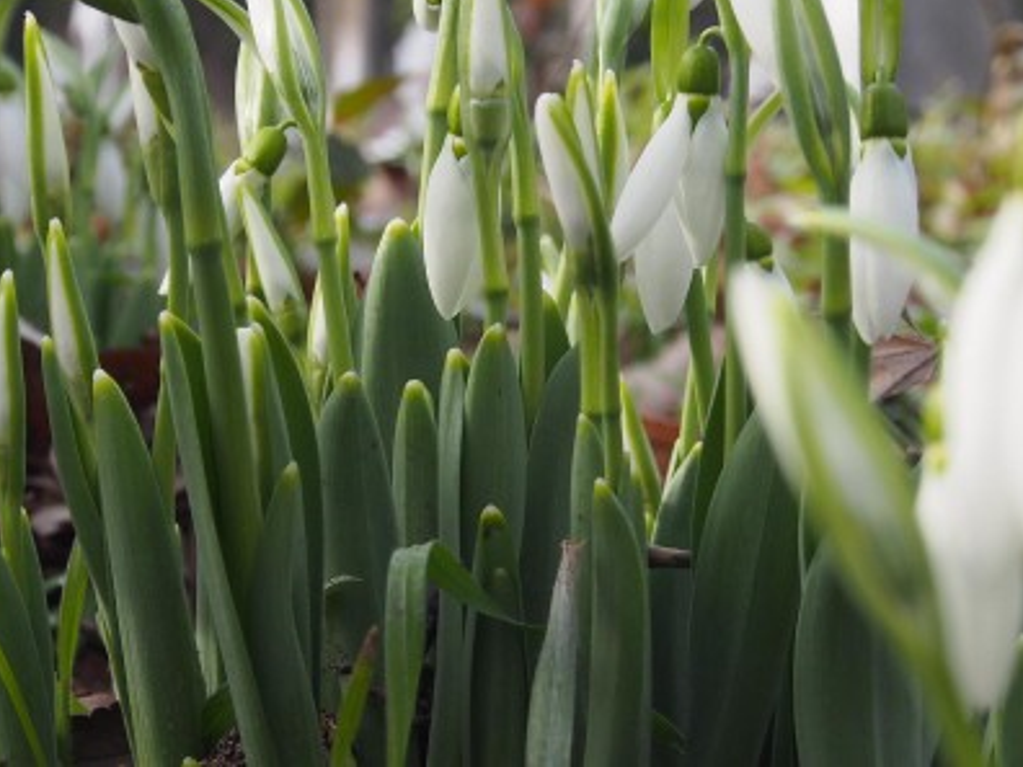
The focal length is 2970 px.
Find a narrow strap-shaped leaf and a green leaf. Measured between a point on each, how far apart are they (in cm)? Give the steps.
Narrow strap-shaped leaf: pixel (352, 517), depth ≈ 40.2 cm
Green leaf: pixel (672, 597), depth ≈ 40.0 cm
Difference in the image plane ≈ 4.5 cm
Depth difference = 40.2 − 40.0 = 0.2 cm
Distance = √(difference in the image plane² + depth difference²) = √(4.5² + 0.2²) = 4.5 cm
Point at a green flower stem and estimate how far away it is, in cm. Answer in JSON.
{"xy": [189, 174], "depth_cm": 36.1}
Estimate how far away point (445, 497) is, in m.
0.402
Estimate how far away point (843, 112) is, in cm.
37.3
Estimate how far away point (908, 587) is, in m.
0.248
